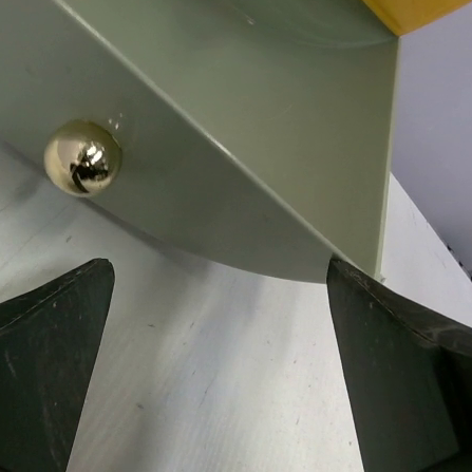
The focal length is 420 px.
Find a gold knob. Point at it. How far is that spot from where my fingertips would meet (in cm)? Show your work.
Where the fingertips would meet: pixel (217, 269), depth: about 14.9 cm
Gold knob: pixel (82, 154), depth: about 11.1 cm
Ahead = object depth - fingertip depth = 11.1 - 14.9 = -3.8 cm
Right of the fingertips: about -3.5 cm
Down from the fingertips: about -3.5 cm
Total distance = sqrt(ahead^2 + right^2 + down^2) = sqrt((-3.8)^2 + (-3.5)^2 + (-3.5)^2) = 6.2 cm
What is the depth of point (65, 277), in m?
0.121
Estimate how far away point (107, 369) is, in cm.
15.0
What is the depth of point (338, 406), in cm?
23.2
